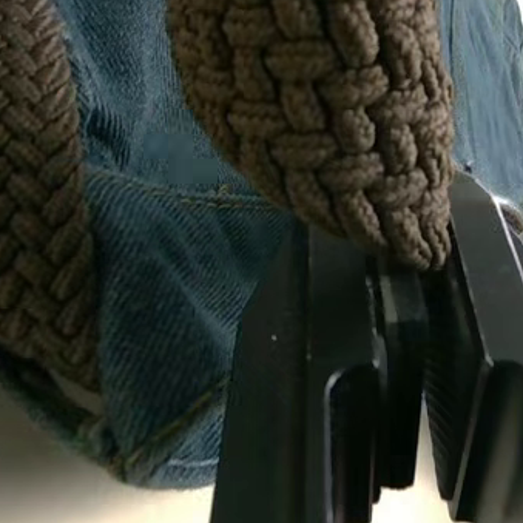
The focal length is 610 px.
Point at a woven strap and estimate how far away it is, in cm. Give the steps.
Pixel: (315, 79)
Edges: (175, 54), (437, 23)
Apparent size = √((437 - 175)² + (54 - 23)²) = 264 px
Actual size ≈ 2.7 cm
Distance from the camera = focal length · actual size / apparent size = 610 · 2.7 / 264 = 6.2 cm
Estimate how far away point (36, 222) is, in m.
0.085
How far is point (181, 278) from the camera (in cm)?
10.2
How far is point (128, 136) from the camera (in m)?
0.112
